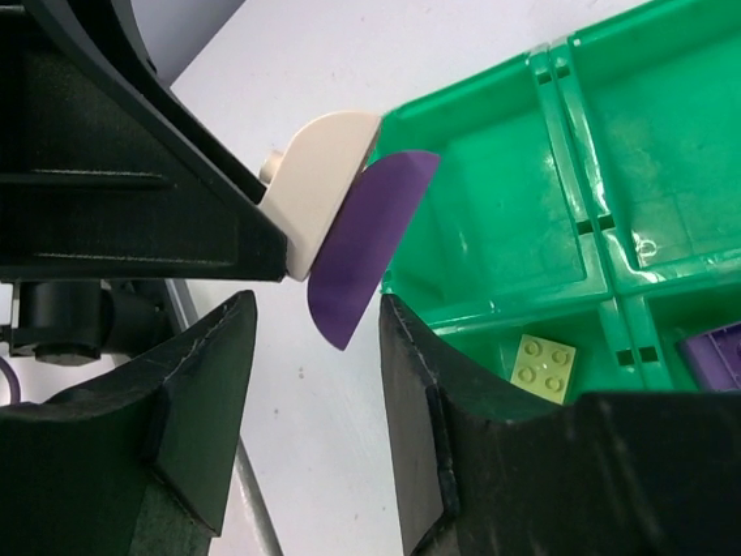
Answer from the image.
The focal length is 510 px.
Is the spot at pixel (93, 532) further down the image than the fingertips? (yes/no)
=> Yes.
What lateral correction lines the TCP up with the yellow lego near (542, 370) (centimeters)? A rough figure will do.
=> Right by 13 centimeters.
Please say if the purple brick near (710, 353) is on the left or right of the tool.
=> Right.
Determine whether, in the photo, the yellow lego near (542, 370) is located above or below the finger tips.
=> Below.
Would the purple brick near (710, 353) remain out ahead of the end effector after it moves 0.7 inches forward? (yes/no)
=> Yes.
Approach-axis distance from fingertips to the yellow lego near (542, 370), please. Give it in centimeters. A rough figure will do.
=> 6 centimeters.
